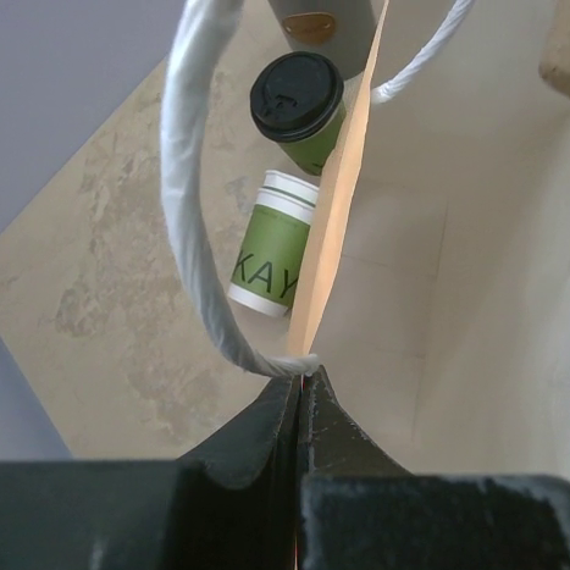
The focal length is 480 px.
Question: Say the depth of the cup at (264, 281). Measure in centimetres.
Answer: 45.7 centimetres.

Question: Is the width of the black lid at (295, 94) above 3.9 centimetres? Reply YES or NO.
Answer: YES.

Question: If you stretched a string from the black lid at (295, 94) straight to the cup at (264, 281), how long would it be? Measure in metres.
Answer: 0.174 metres.

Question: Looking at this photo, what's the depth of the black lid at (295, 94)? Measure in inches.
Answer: 16.9 inches.

